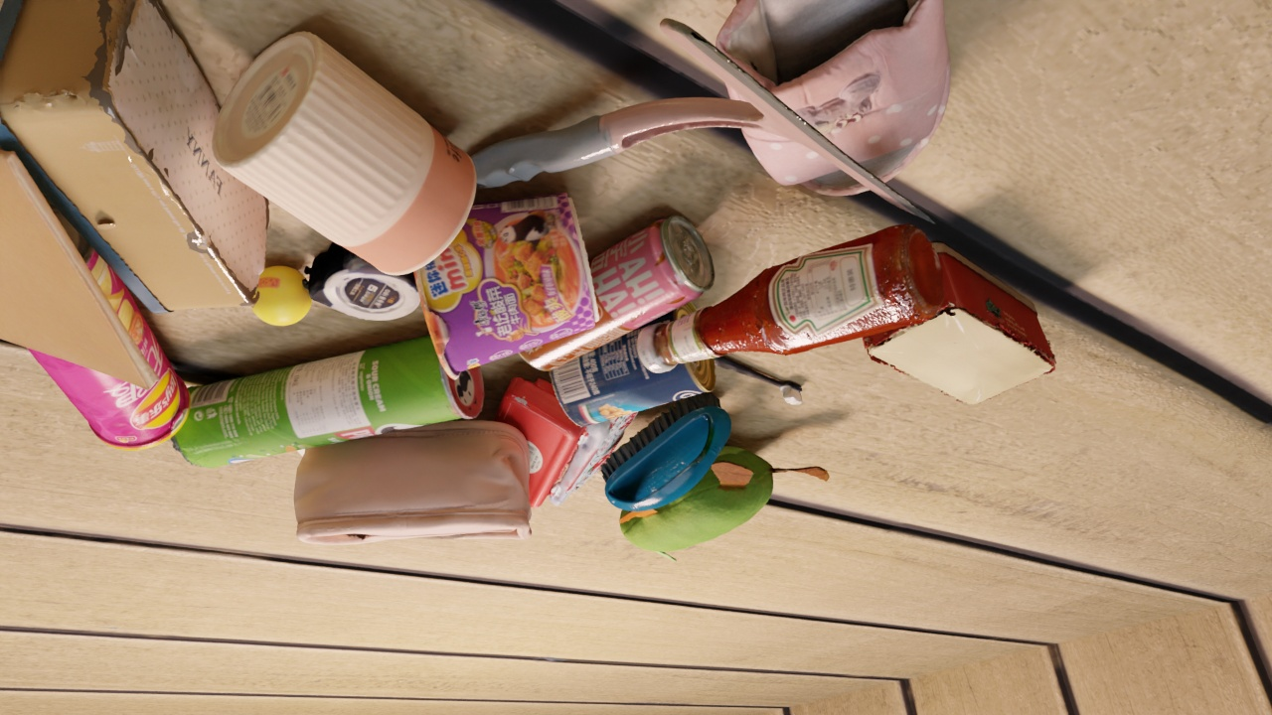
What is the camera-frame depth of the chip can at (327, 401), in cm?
71.4
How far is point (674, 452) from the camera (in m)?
0.817
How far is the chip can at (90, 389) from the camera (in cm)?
60.6
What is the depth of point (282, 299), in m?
0.589
